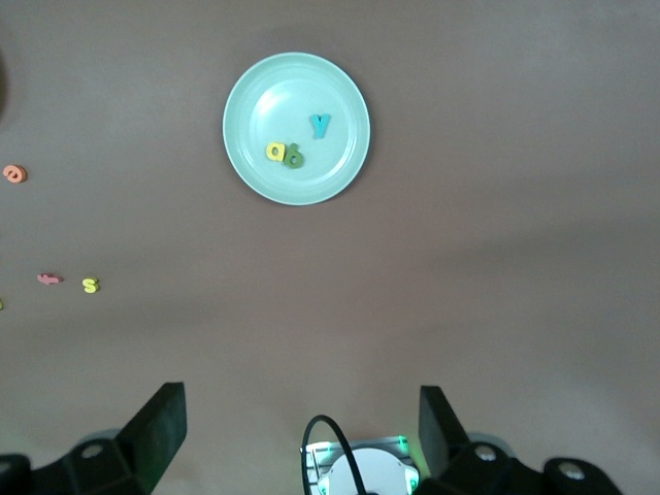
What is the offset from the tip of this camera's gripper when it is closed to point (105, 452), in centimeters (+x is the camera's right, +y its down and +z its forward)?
(-5.0, -0.5, -5.8)

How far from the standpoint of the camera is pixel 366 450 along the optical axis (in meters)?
0.714

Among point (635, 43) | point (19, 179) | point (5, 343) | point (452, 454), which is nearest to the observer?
point (452, 454)

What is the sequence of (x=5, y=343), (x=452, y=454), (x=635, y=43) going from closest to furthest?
(x=452, y=454), (x=635, y=43), (x=5, y=343)

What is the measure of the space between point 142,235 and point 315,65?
14.21 inches

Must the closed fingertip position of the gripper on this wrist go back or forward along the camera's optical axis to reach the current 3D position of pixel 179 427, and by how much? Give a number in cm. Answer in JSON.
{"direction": "back", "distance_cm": 1.8}

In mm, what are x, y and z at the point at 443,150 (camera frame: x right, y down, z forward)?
(157, -140, 561)

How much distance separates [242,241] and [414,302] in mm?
285

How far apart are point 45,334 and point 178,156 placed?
15.79 inches

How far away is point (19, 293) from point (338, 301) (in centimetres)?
52.7

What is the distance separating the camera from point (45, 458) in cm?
76.2

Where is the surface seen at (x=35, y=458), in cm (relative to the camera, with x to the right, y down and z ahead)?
(-57.2, 40.3, 76.3)

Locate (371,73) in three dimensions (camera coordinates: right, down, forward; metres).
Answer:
(0.053, -0.235, 0.533)

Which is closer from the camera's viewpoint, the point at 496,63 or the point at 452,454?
the point at 452,454

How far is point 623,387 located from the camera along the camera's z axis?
674mm

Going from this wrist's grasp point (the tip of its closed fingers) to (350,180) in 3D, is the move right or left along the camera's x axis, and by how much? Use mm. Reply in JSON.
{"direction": "right", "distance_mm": 35}

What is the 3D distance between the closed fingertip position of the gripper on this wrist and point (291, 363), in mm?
535

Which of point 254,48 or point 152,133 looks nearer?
point 254,48

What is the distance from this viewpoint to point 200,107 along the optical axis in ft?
1.814

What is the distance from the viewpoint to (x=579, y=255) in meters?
0.603

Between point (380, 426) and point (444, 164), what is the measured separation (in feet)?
1.539

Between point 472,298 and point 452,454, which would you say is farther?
point 472,298

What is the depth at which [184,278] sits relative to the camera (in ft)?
2.083

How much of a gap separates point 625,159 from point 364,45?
0.399 m

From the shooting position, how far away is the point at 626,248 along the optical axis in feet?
1.960

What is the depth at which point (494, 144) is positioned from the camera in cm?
55.7

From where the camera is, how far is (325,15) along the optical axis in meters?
0.513
